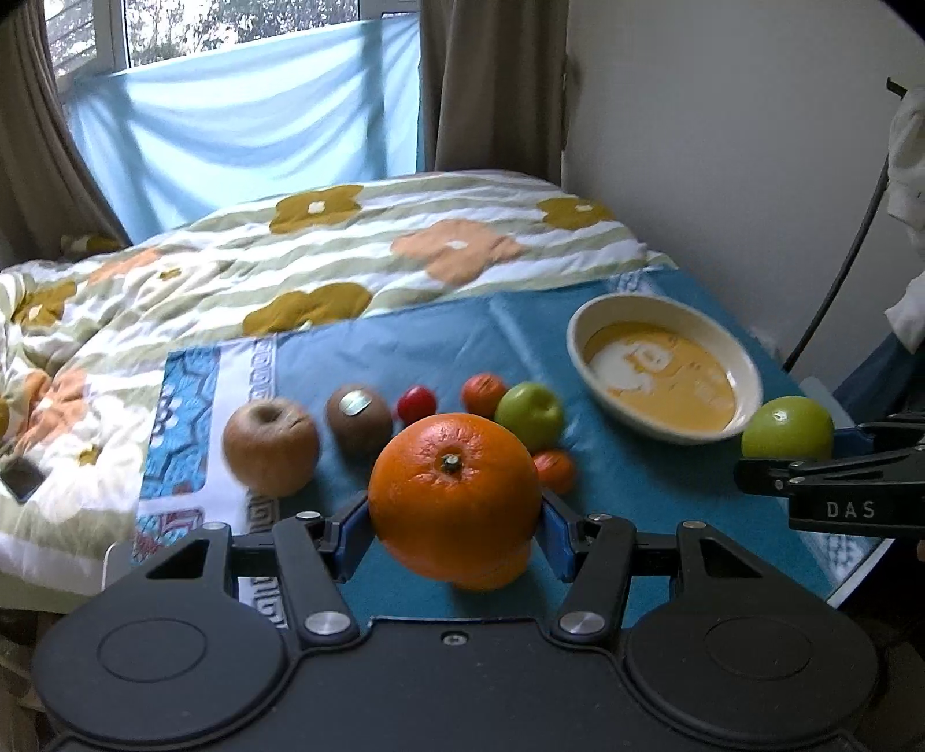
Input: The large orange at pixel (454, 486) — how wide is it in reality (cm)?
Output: roughly 5.1 cm
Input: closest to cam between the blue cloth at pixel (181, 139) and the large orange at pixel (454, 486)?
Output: the large orange
